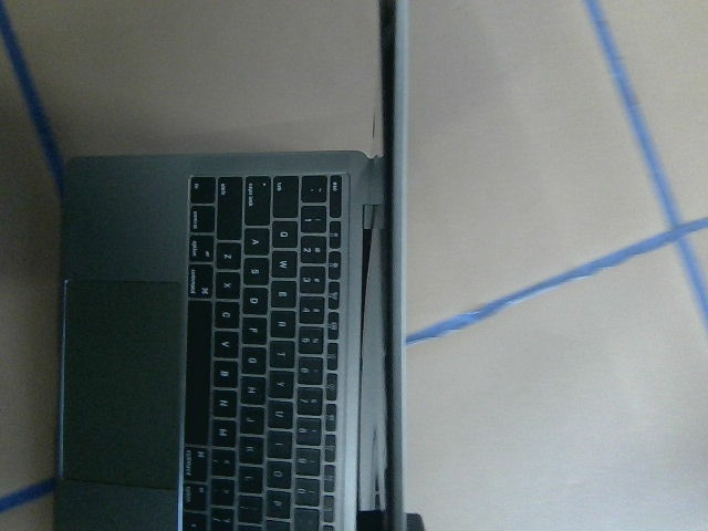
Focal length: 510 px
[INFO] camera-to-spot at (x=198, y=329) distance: 29.0 cm
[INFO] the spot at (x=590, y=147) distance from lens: 37.3 cm
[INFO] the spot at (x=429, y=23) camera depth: 37.1 cm
